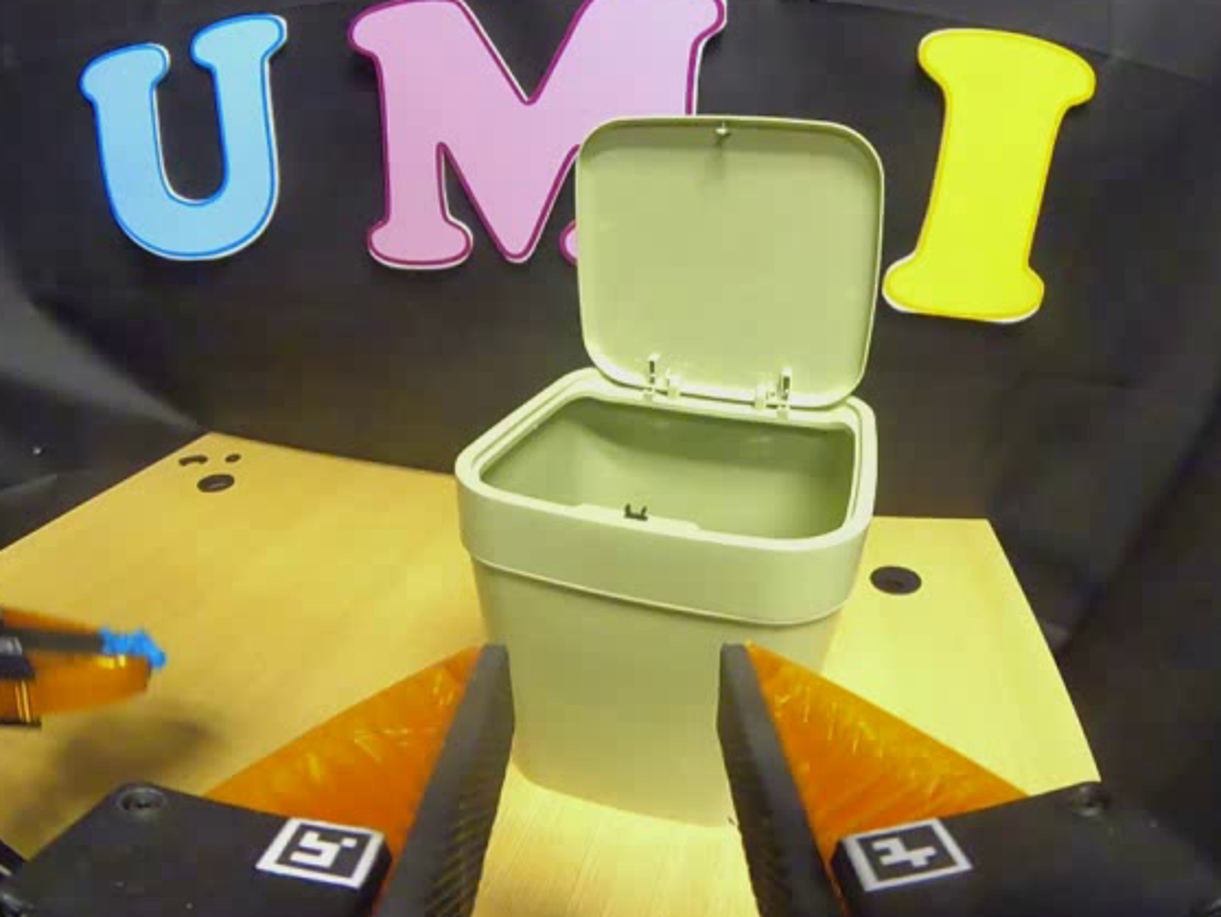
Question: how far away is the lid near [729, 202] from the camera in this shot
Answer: 41.7 centimetres

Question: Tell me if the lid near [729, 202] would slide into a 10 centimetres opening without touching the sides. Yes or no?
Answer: no

